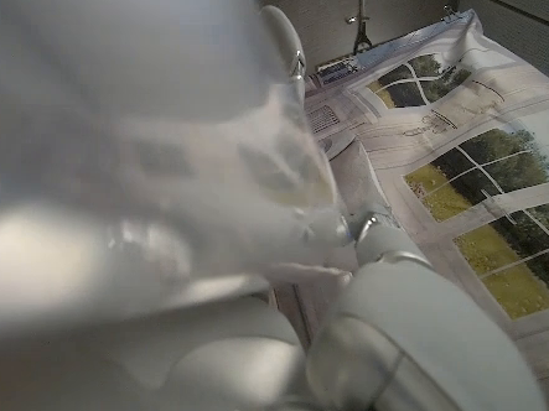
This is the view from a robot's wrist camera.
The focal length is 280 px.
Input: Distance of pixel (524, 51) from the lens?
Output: 153.9 centimeters
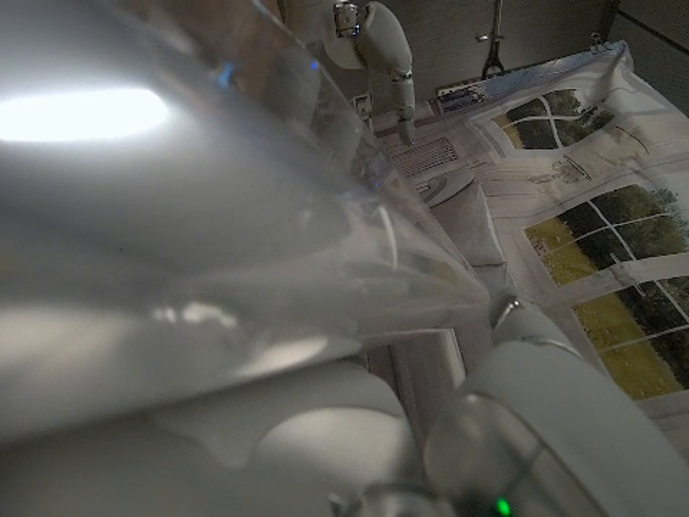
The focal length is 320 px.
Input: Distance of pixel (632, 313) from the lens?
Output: 51.7 centimeters
